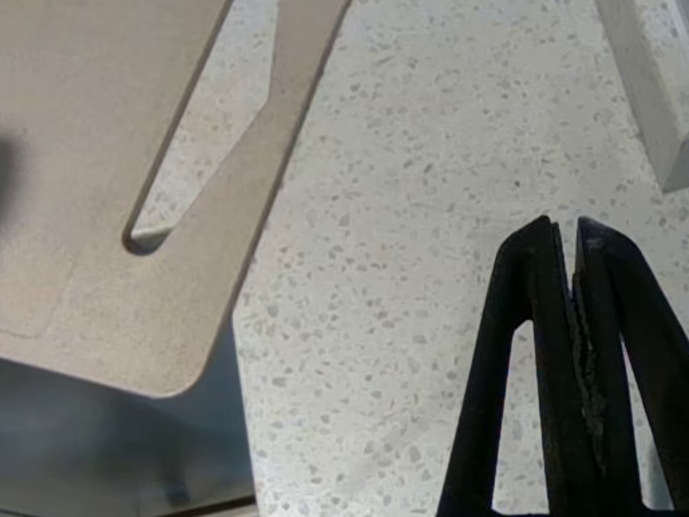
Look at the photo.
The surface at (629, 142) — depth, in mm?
It's roughly 311 millimeters from the lens.

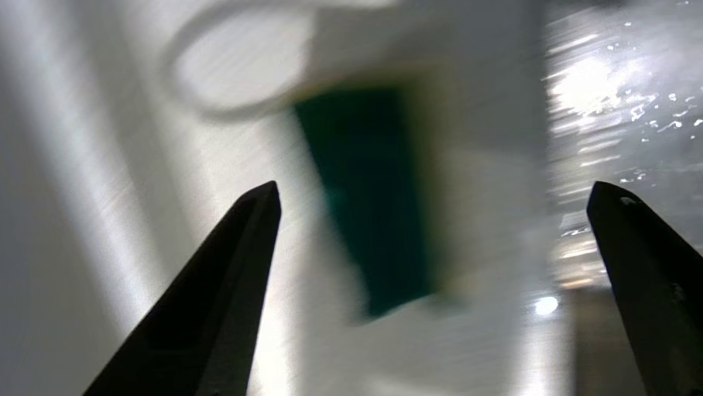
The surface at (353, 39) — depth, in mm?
It's roughly 184 millimeters from the lens.

